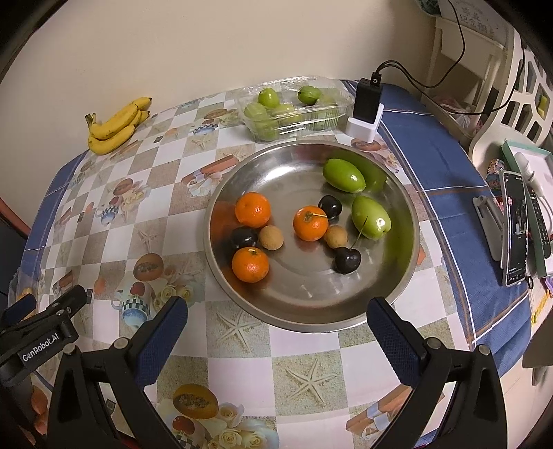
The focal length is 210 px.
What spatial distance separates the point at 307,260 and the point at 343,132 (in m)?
0.240

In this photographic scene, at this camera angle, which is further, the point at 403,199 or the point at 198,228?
the point at 198,228

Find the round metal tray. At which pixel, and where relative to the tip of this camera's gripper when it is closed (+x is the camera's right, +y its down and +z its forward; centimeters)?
(397,283), offset (11.3, 0.6, 4.2)

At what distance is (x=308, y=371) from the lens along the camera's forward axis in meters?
0.171

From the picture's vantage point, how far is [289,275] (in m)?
0.220

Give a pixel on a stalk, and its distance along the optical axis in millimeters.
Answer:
(309,216), 211 millimeters

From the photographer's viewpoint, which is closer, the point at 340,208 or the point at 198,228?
the point at 340,208

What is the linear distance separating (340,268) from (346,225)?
60mm

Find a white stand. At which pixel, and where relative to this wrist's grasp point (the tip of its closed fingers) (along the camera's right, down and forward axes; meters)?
(361, 129), offset (0.137, -0.211, 0.161)

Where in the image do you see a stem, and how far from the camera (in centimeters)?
(358,233), 23.2 centimeters

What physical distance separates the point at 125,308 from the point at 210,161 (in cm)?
25.6

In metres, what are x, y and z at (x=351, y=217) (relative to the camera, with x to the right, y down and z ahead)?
(0.085, -0.023, 0.225)

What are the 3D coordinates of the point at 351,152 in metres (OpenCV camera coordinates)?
(0.100, -0.113, 0.252)

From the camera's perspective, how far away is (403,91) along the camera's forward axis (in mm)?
407

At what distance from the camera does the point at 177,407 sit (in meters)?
0.154

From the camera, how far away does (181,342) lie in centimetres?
19.5

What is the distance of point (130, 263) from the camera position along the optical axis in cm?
24.8

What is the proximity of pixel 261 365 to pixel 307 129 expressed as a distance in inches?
13.25

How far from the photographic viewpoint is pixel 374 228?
0.660ft

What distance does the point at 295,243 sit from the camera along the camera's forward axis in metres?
0.236
